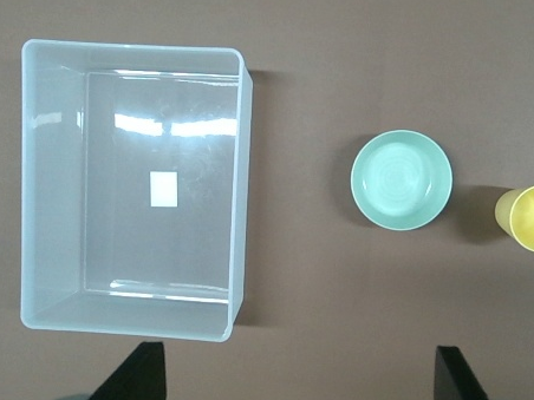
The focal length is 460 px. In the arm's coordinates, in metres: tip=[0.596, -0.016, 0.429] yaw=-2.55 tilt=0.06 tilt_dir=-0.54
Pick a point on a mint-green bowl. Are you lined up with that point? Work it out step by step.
Mint-green bowl: at (401, 178)
Where the gripper would land: (331, 234)
Offset right in the picture ≈ 0.091 m
Offset up in the picture ≈ 0.071 m
Picture right, in the arm's axes = (cos(yaw), sin(yaw)) = (cos(-2.55), sin(-2.55)) = (-0.830, -0.558)
Picture up, in the arm's axes = (-sin(yaw), cos(yaw)) = (0.558, -0.830)
Move = offset right * picture right + offset up * picture up = 0.091 * (-0.830, -0.558) + 0.071 * (0.558, -0.830) = (-0.036, -0.110) m
Target = tip + move = (0.596, -0.016) + (-0.036, -0.110) = (0.560, -0.126) m
Distance to move = sqrt((-0.036)^2 + (-0.110)^2) = 0.116 m
Lined up (within 0.02 m)? 0.116 >= 0.02, so no
